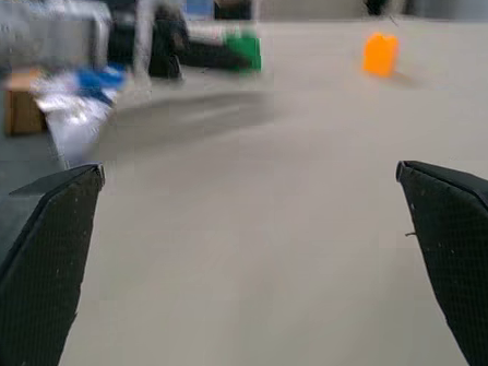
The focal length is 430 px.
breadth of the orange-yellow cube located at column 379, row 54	42 mm
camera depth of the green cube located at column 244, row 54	437 mm
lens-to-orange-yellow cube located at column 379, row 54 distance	527 mm
